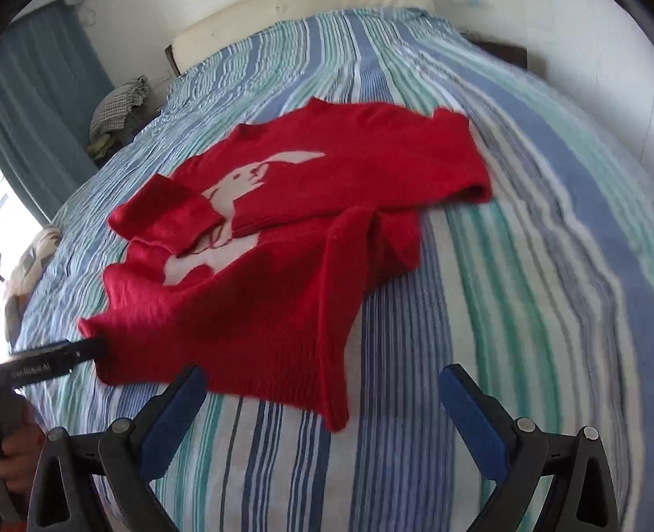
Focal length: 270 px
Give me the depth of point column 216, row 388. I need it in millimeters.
~153 mm.
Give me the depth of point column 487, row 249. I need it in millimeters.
~169 mm.
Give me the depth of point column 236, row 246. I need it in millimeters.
~225 mm.
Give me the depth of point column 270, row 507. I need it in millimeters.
~103 mm.
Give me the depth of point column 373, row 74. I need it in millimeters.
~481 mm.
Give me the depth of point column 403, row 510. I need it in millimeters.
~90 mm.
